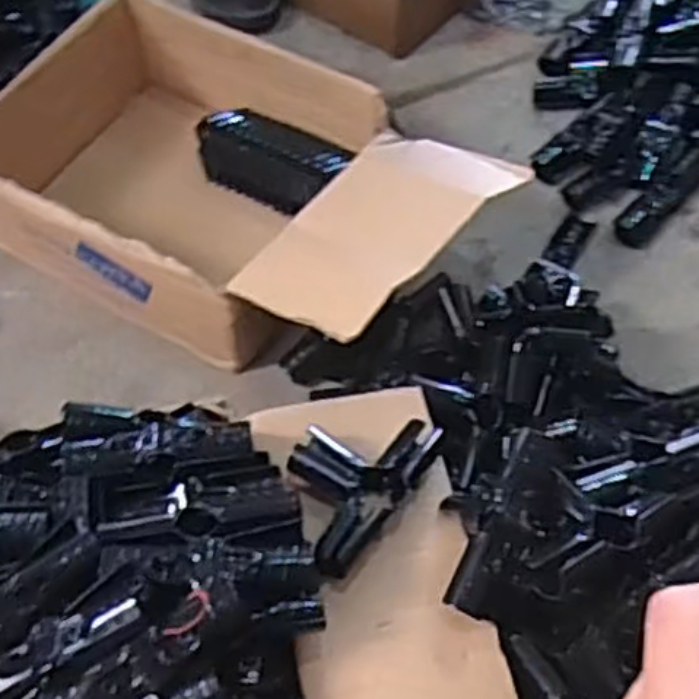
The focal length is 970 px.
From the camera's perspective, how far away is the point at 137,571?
1.897ft

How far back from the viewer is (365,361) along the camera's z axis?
2.744 feet

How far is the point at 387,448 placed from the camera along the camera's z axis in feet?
2.264

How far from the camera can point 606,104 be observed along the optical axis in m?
1.039

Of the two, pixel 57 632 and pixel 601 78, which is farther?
pixel 601 78

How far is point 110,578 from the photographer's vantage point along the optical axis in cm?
57.8

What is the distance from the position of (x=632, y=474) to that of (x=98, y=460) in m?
0.376

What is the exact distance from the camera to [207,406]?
736 mm

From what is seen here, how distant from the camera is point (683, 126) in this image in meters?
1.010

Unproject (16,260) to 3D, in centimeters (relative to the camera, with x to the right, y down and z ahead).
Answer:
(-33.9, -9.1, 98.4)

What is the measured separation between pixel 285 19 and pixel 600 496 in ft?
2.421

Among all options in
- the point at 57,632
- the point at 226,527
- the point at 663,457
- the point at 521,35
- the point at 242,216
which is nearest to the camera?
the point at 57,632

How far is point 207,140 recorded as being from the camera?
102.5 centimetres

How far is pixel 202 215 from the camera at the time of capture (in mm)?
970

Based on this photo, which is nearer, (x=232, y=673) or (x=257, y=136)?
(x=232, y=673)

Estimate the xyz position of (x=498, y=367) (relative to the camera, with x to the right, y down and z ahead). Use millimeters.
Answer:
(122, 15, 801)

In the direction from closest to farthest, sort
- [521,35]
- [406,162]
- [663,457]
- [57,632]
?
[57,632]
[663,457]
[406,162]
[521,35]

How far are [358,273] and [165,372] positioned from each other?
24.6 cm

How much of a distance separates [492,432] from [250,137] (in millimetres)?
441

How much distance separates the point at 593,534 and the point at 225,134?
592mm

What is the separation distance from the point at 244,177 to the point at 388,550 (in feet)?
1.630

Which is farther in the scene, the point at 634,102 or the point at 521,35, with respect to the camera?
the point at 521,35

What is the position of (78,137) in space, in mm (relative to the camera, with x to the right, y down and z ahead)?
(-285, -222, 1019)
